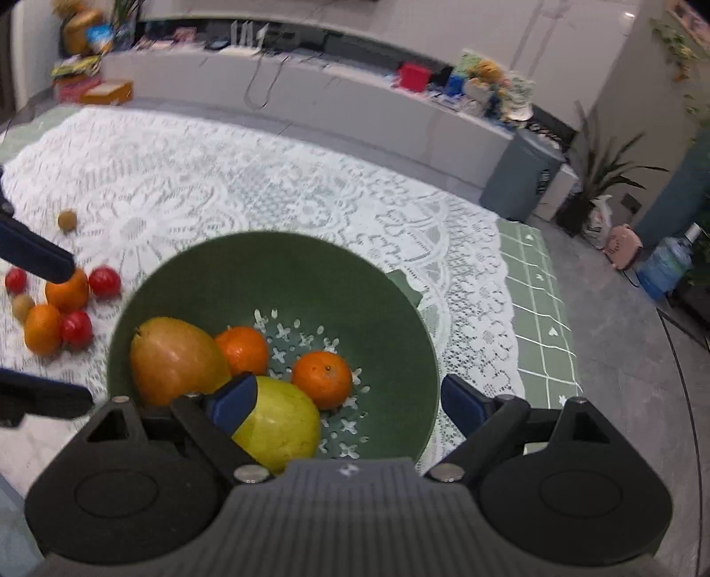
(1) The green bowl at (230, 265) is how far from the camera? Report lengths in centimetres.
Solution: approx. 23.6 centimetres
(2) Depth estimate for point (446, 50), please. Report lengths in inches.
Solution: approx. 49.0 inches
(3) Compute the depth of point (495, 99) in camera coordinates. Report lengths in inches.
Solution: approx. 51.8 inches
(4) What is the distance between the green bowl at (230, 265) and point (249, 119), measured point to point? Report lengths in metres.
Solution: approx. 1.522 metres
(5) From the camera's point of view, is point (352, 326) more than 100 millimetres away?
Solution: yep
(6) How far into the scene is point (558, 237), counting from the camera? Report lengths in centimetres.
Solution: approx. 147.6 centimetres
